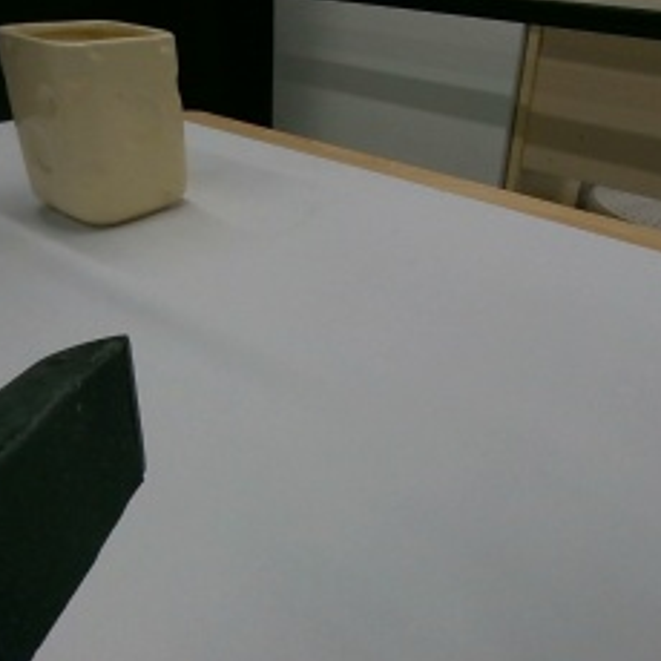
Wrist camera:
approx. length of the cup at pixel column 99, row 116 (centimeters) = 13.6
